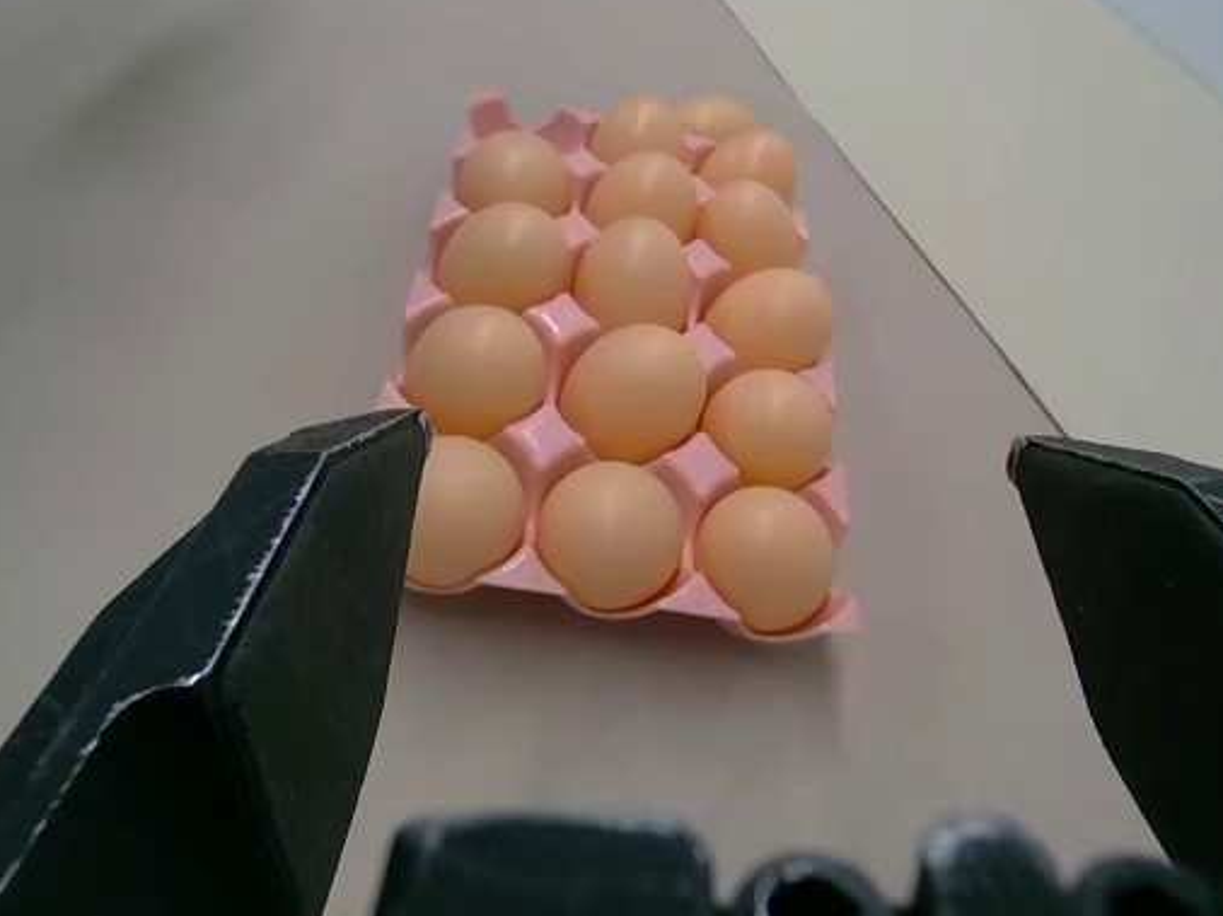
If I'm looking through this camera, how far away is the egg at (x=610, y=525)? 241 millimetres.
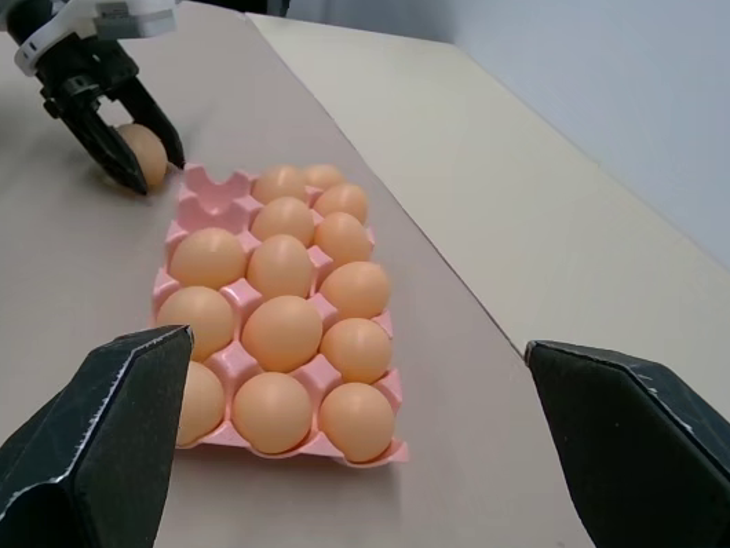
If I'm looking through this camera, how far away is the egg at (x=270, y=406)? 252 millimetres.
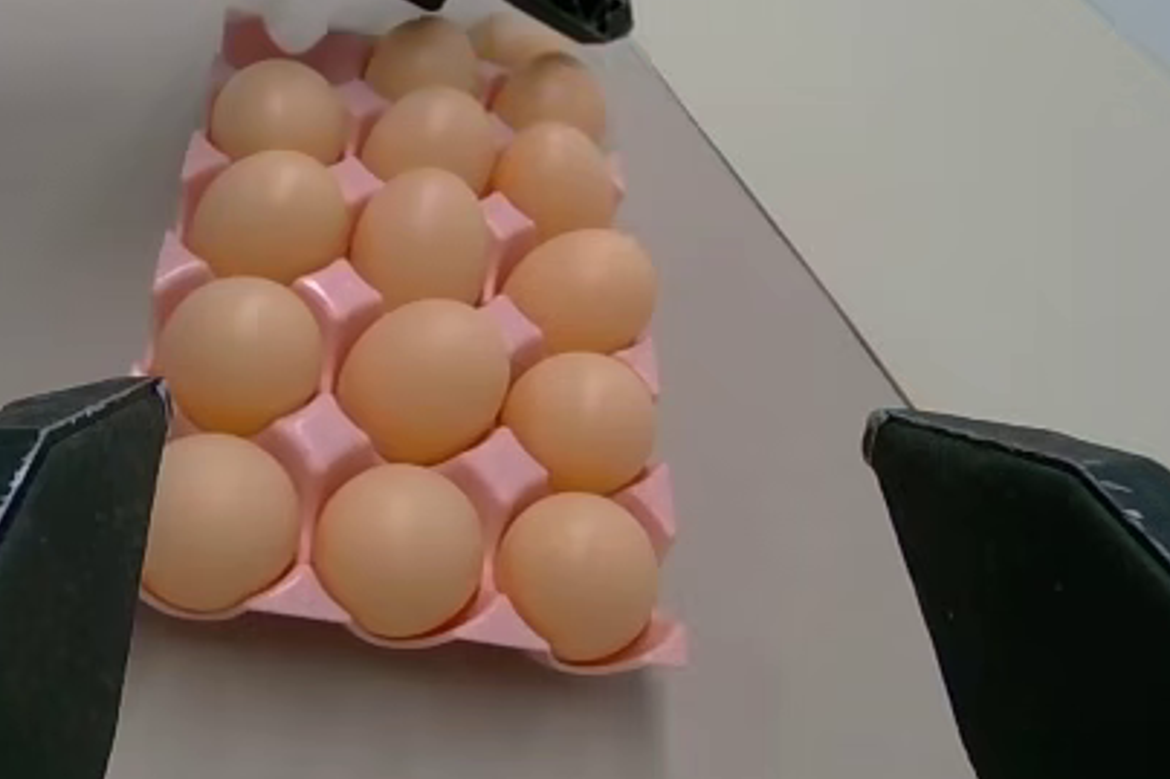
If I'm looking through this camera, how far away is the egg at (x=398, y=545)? 249 millimetres.
